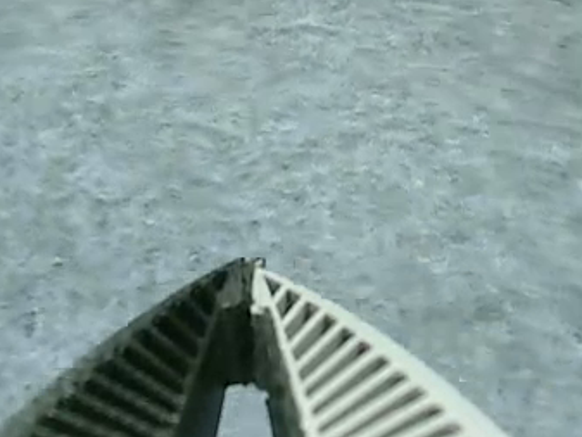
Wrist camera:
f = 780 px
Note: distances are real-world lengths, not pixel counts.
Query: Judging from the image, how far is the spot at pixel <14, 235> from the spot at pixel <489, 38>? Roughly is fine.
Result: 5in or so.
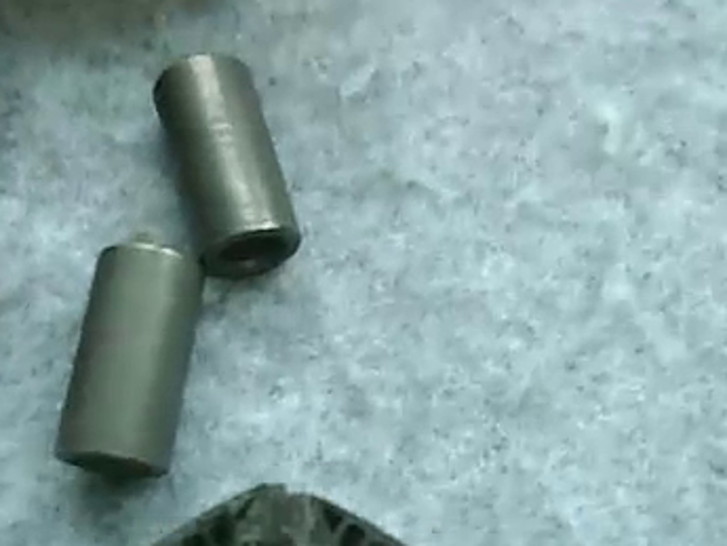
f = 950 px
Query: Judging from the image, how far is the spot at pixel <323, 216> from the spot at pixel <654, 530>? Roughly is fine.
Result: 3in or so.
